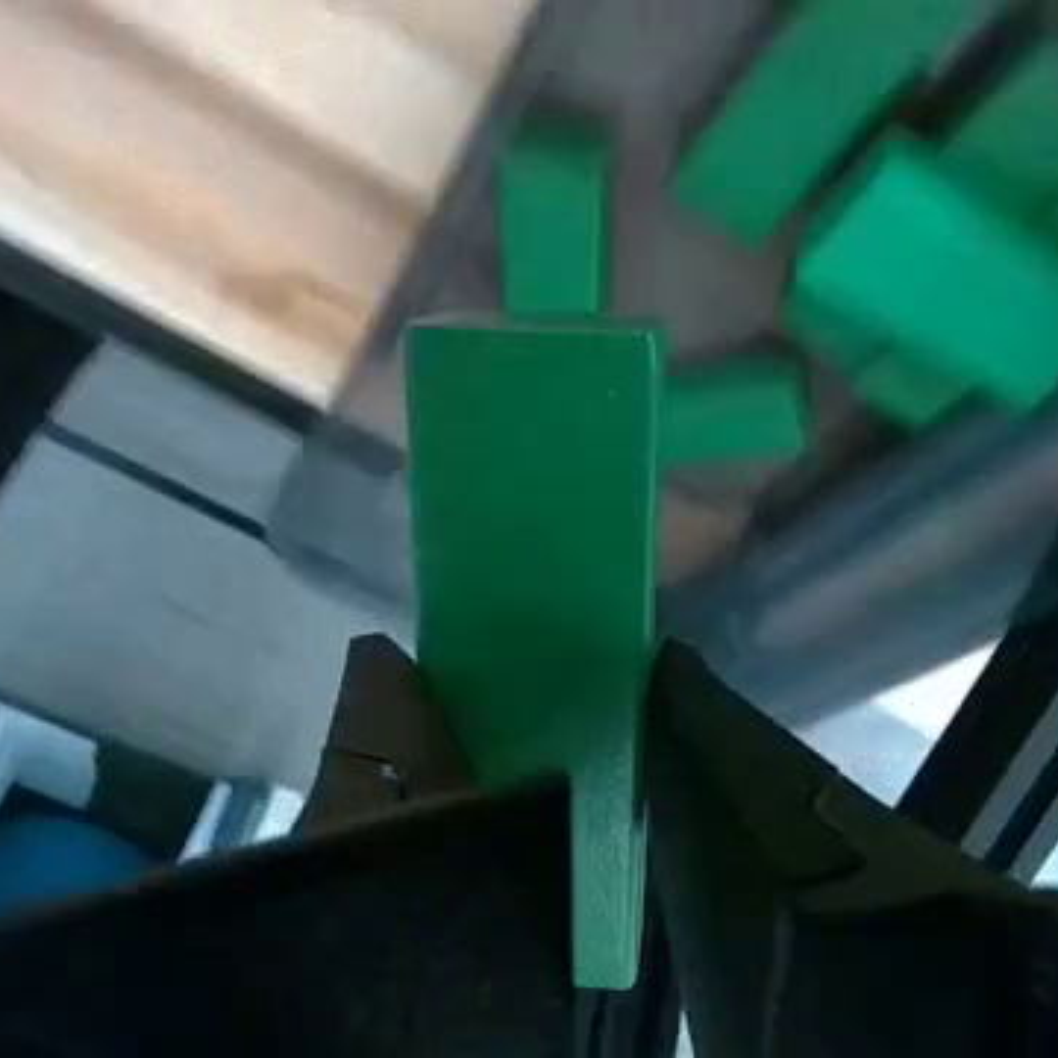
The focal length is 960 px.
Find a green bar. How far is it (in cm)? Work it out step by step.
Pixel: (736, 415)
Edges: (732, 363), (735, 460)
Apparent size = sqrt((735 - 732)^2 + (460 - 363)^2) = 97 px
Physical size ≈ 2.7 cm
Depth = focal length * physical size / apparent size = 960 * 2.7 / 97 = 26.7 cm
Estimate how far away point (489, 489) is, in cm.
9.5
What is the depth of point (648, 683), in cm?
10.1
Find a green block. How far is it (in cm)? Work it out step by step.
Pixel: (533, 398)
Edges: (418, 655), (650, 655)
Apparent size = 650 - 418 = 232 px
Physical size ≈ 2.4 cm
Depth = focal length * physical size / apparent size = 960 * 2.4 / 232 = 9.9 cm
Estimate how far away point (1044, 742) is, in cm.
17.9
